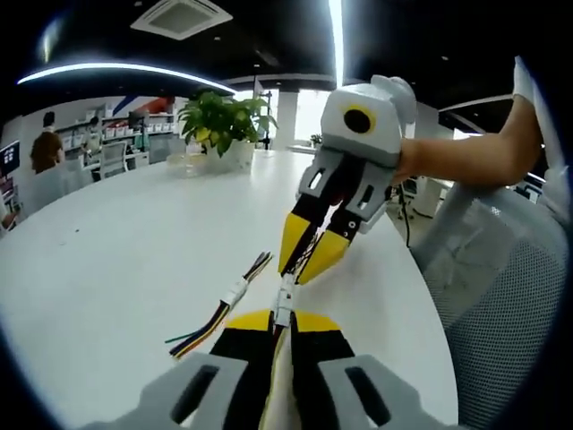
Q: How far from the camera would you say the potted plant seen at <225, 121> is?
(1) 573 mm (2) 270 mm (3) 393 mm
A: (1) 573 mm
Q: Along the viewing direction, how far away is the white table seen at <133, 242>?
(1) 215 mm (2) 107 mm
A: (1) 215 mm
Q: What's the as-the-crow-flies distance from the white table seen at <133, 242> to the white connector seen at <283, 302>?
(1) 101 mm (2) 156 mm (3) 241 mm
A: (3) 241 mm
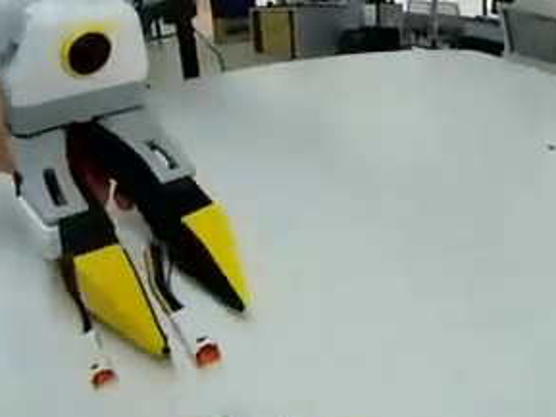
Q: How far from the camera would you say the spot at <4, 367> is?
(1) 98 mm (2) 140 mm
A: (2) 140 mm
Q: Along the viewing direction, how far away is the spot at <276, 298>?
(1) 48 mm (2) 115 mm (3) 179 mm (4) 74 mm
A: (3) 179 mm
Q: What's the as-the-crow-flies distance from the spot at <276, 298> to the spot at <412, 373>?
(1) 122 mm (2) 40 mm (3) 22 mm (4) 69 mm
A: (4) 69 mm
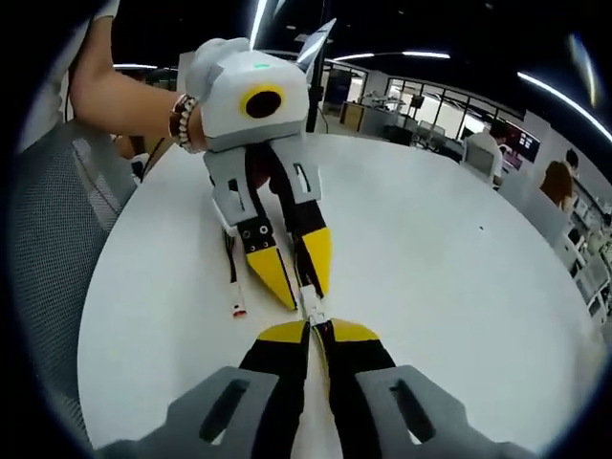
Q: How far from the camera would you say the spot at <466, 134> is?
(1) 2219 mm (2) 3109 mm
A: (2) 3109 mm
Q: Along the viewing direction, how far away is the white connector seen at <312, 307>?
(1) 136 mm (2) 192 mm
A: (1) 136 mm
Q: What's the as-the-crow-flies distance from the spot at <242, 305> to the white plug seen at <238, 309>?
A: 4 mm.
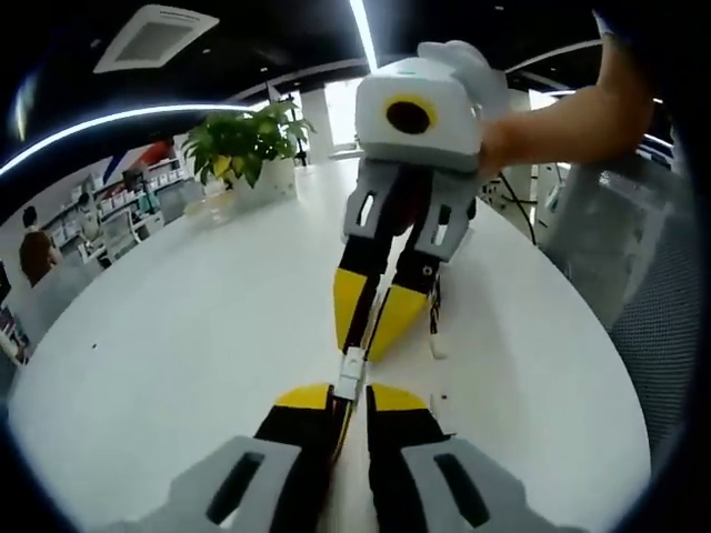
Q: How far from the camera would you say the round white table seen at <179, 333> is?
(1) 186 mm (2) 38 mm (3) 65 mm (4) 110 mm
A: (1) 186 mm
Q: Along the viewing direction, how far away is the spot at <188, 370>?
(1) 146 mm (2) 80 mm
A: (1) 146 mm
Q: What's the as-the-crow-flies distance from the small white JST connector seen at <351, 375> to the round white table seen at <179, 333>?
(1) 67 mm (2) 111 mm (3) 186 mm (4) 40 mm
A: (3) 186 mm
